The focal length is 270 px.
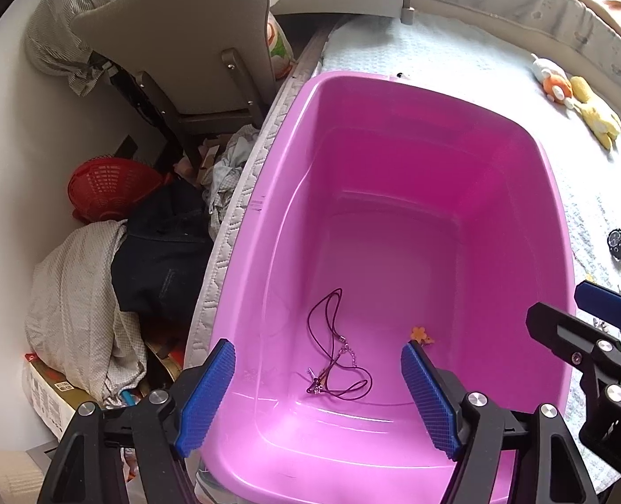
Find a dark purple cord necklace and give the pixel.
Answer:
(334,353)

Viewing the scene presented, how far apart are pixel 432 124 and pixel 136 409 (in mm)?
316

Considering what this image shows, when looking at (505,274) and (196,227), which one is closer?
(505,274)

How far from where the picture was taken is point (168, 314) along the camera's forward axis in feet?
1.633

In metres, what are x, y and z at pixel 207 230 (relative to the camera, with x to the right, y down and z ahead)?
(-0.241, -0.052, 0.603)

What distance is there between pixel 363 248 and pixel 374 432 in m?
0.235

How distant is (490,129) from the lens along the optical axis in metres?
0.219

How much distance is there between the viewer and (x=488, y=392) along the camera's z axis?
20.3cm

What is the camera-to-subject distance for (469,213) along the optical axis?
0.330 m

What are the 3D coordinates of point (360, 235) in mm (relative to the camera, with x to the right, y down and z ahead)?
(66, -22, 359)

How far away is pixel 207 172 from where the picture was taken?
728mm

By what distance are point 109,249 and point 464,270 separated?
2.371 feet

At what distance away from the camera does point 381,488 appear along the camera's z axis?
5.04 inches

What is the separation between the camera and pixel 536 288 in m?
0.177

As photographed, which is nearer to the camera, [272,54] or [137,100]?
[272,54]

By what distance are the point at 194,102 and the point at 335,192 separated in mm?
541

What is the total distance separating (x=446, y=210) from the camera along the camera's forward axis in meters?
0.358

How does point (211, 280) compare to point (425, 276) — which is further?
point (211, 280)
